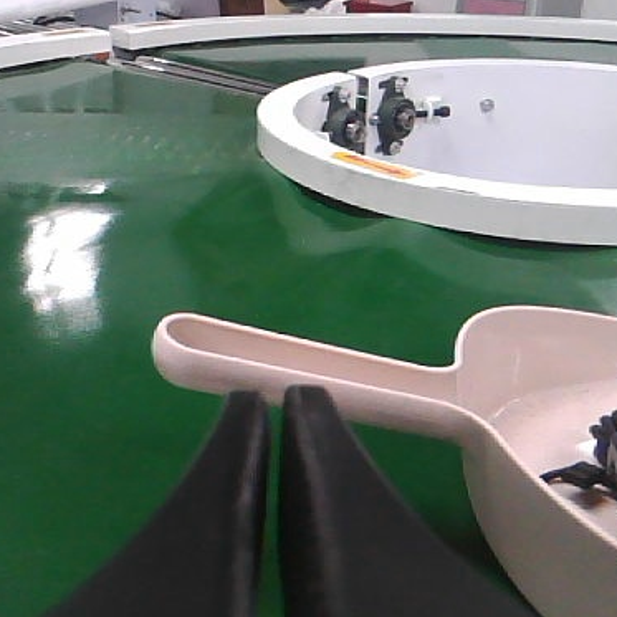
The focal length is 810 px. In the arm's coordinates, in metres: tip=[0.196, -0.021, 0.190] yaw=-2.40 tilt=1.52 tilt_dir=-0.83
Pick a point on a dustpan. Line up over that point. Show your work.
Dustpan: at (530, 498)
Spot straight below the gripper: (277, 549)
Gap right in the picture: about 0.087 m
Gap up in the picture: about 0.116 m
Picture right, in the arm's axes = (cos(yaw), sin(yaw)) = (cos(-2.40), sin(-2.40)) = (-0.737, -0.675)
Picture up, in the arm's axes = (-sin(yaw), cos(yaw)) = (0.675, -0.737)
Move = gap right * picture right + gap up * picture up = 0.087 * (-0.737, -0.675) + 0.116 * (0.675, -0.737) = (0.014, -0.144) m
Target = tip + move = (0.196, -0.021) + (0.014, -0.144) = (0.210, -0.165) m
Length of the move = sqrt(0.014^2 + (-0.144)^2) = 0.145 m
Lined up before moving (within 0.02 m)? 0.145 >= 0.02, so no
